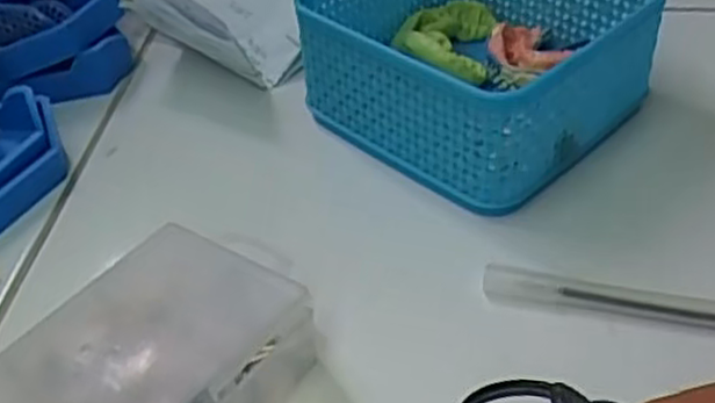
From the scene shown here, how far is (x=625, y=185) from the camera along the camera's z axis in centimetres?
38.0

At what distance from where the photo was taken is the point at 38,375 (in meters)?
0.274

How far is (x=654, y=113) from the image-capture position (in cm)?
41.2

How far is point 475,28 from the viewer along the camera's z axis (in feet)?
1.479

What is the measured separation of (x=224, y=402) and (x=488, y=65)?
0.219 m

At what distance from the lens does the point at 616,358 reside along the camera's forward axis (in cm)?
31.3

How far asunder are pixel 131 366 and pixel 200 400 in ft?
0.087

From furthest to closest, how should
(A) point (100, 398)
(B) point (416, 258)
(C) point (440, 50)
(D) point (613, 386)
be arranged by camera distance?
(C) point (440, 50) > (B) point (416, 258) > (D) point (613, 386) > (A) point (100, 398)

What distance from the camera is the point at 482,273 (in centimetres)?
33.5

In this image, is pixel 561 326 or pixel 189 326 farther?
pixel 561 326

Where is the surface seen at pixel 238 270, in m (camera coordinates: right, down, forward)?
(-0.042, 0.024, 0.303)

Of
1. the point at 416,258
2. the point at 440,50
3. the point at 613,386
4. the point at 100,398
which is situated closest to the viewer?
the point at 100,398

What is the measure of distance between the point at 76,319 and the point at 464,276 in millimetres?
145

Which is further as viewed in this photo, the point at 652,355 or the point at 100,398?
the point at 652,355

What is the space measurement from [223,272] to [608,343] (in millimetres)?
142

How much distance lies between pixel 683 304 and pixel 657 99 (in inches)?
5.45

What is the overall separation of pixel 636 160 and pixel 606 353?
11.4cm

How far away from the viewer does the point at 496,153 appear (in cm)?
34.0

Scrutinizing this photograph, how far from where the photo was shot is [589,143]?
15.18 inches

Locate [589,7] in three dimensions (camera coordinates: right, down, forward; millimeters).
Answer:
(116, -97, 420)

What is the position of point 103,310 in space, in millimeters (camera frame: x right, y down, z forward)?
(-85, 37, 290)

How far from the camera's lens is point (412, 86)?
348 millimetres

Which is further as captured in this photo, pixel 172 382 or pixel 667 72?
pixel 667 72
